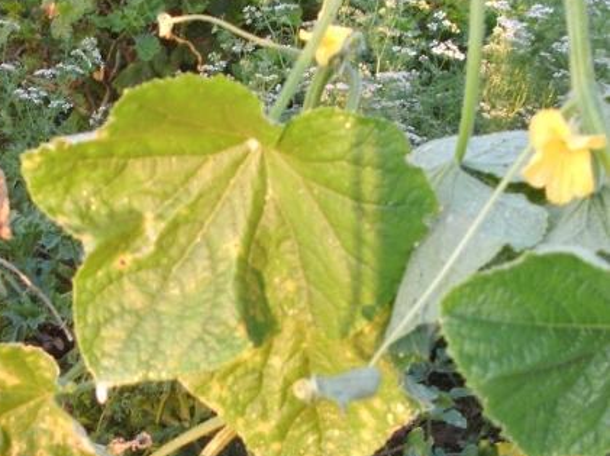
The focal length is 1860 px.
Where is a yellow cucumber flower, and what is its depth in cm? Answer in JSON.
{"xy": [561, 158], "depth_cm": 66.1}
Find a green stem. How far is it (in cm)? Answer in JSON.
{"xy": [452, 258], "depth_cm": 67.3}
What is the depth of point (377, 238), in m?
0.72
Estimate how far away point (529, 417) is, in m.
0.67
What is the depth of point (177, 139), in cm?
71.5
